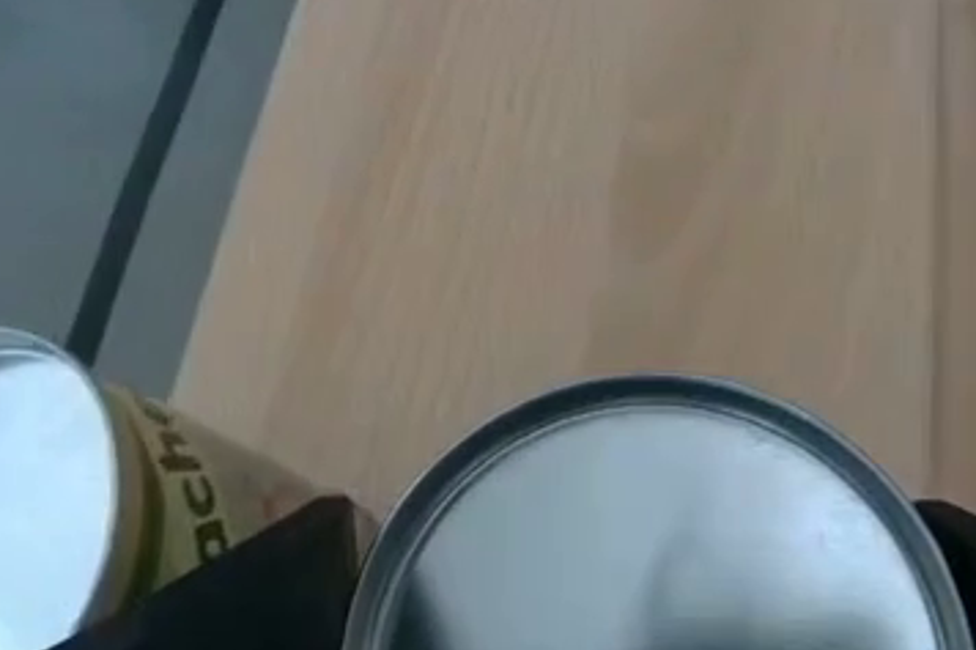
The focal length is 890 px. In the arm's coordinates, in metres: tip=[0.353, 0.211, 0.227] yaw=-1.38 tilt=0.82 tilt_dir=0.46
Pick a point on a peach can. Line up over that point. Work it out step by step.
Peach can: pixel (653, 632)
Where the gripper would land: (652, 550)
Gap right in the image: about 0.002 m
Gap up in the image: about -0.013 m
Image right, in the arm's axes = (cos(yaw), sin(yaw)) = (cos(-1.38), sin(-1.38)) = (0.190, -0.982)
Image up, in the arm's axes = (-sin(yaw), cos(yaw)) = (0.982, 0.190)
Move = gap right * image right + gap up * image up = 0.002 * (0.190, -0.982) + (-0.013) * (0.982, 0.190) = (-0.012, -0.004) m
Goal = tip + move = (0.353, 0.211) + (-0.012, -0.004) = (0.341, 0.207) m
Distance to move = sqrt((-0.012)^2 + (-0.004)^2) = 0.013 m
Lined up already (within 0.02 m)? 0.013 < 0.02, so yes
